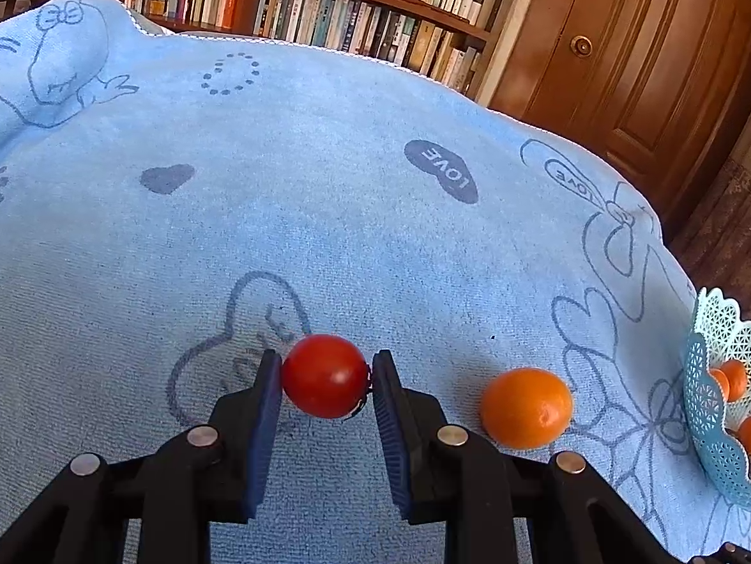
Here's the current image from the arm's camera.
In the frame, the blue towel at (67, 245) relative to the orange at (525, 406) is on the left.
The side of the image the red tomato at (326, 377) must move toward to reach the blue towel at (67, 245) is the left.
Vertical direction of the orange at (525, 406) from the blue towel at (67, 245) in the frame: down
